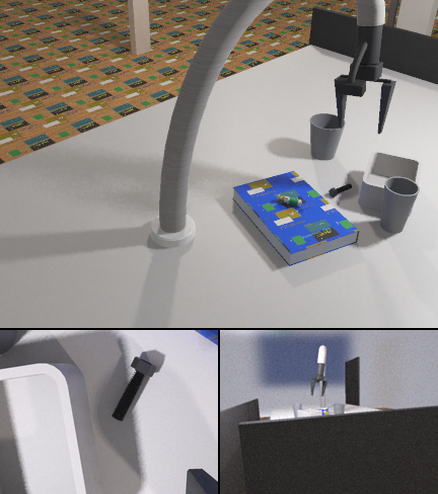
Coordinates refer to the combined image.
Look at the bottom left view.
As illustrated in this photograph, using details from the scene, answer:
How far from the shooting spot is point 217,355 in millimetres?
239

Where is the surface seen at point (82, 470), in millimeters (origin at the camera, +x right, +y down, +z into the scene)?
(-20, 44, 207)

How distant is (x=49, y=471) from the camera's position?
0.274 metres

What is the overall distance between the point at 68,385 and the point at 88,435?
2.32 inches

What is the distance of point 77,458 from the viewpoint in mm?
205

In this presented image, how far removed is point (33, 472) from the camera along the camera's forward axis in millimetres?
276

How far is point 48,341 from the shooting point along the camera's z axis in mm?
254

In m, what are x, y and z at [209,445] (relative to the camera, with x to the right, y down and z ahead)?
(0.095, 0.031, 0.253)

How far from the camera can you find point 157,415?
25.4cm

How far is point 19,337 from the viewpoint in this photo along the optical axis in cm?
25.7

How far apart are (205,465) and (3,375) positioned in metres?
0.195

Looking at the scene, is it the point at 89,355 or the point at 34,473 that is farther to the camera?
the point at 34,473

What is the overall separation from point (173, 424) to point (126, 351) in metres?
0.080

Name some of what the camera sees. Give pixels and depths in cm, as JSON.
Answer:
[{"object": "bin", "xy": [32, 430], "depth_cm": 26.9}, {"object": "bolt", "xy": [133, 386], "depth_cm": 23.8}]

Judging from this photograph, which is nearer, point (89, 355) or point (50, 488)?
point (89, 355)

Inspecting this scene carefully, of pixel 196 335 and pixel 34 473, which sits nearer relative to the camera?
pixel 196 335

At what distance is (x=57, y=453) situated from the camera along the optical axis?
0.270 meters

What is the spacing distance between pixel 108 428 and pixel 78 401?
5.4 centimetres
